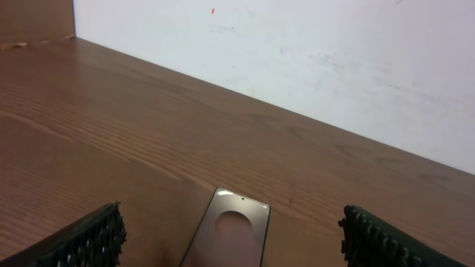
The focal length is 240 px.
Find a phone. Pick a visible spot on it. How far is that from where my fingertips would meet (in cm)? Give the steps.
Where the fingertips would meet: pixel (236, 219), depth: about 9.5 cm
Phone: pixel (228, 242), depth: about 26.1 cm
Ahead = object depth - fingertip depth = 26.1 - 9.5 = 16.6 cm
Right of the fingertips: about -1.1 cm
Down from the fingertips: about 8.4 cm
Straight-line distance = sqrt(ahead^2 + right^2 + down^2) = sqrt(16.6^2 + (-1.1)^2 + 8.4^2) = 18.6 cm
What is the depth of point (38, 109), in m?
0.352
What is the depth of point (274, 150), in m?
0.433
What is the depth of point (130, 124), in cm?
38.2
